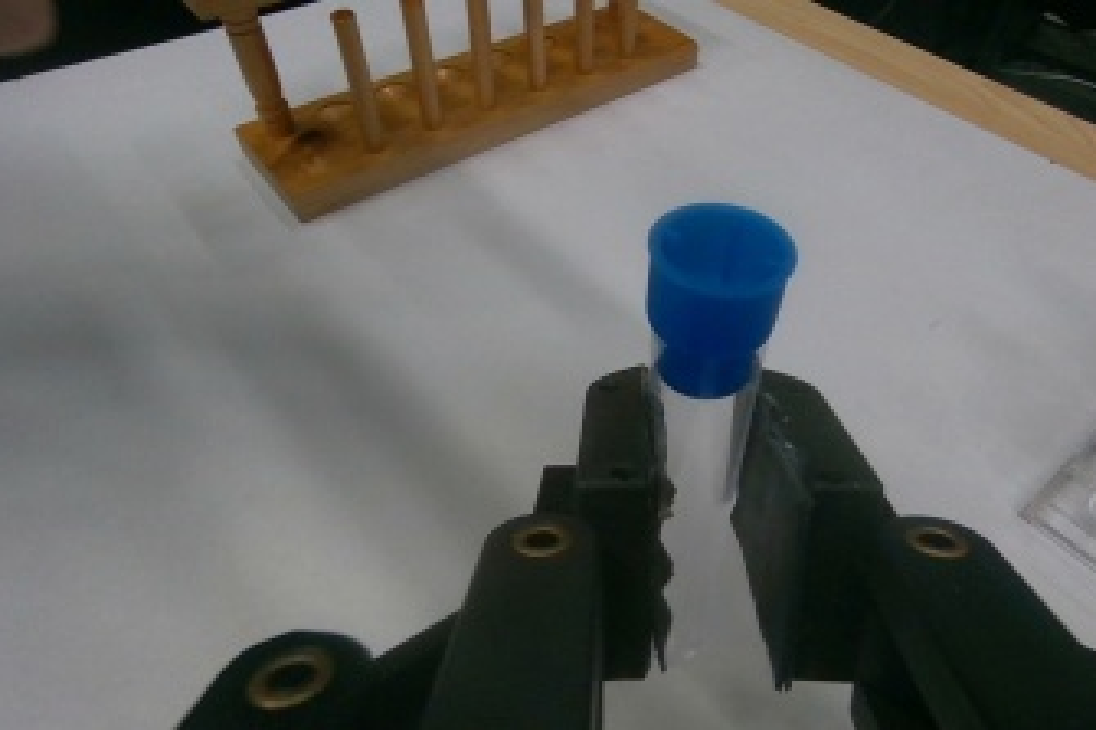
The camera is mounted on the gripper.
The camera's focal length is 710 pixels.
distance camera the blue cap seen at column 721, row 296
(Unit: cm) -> 6.2
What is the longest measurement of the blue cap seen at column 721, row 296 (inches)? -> 0.8
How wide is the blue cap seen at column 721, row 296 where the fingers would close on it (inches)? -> 0.5
